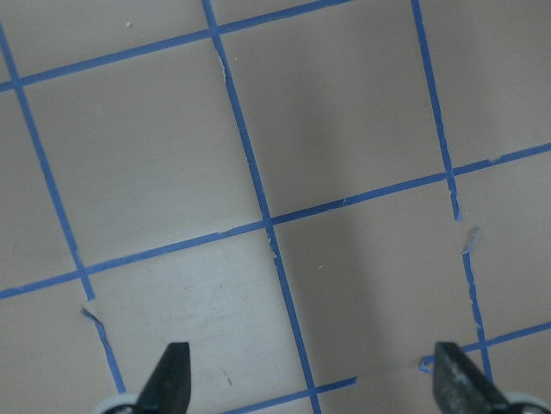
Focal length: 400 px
**Question:** What's the z-distance of point (113, 45) from the camera?
**Answer:** 48.8 cm

**Question:** Estimate depth: point (433, 143).
**Answer:** 51.3 cm

**Question:** Depth estimate for point (27, 392), please.
**Answer:** 53.7 cm

**Question:** How far does point (83, 219) lie from the point of view of this shot?
**Answer:** 51.2 cm

**Question:** Camera distance of point (84, 66)?
**Answer:** 49.0 cm

**Question:** How far is point (349, 279) from me, looking through this camera?
**Answer:** 53.6 cm

**Question:** What's the camera's distance to point (455, 285)?
**Answer:** 53.9 cm

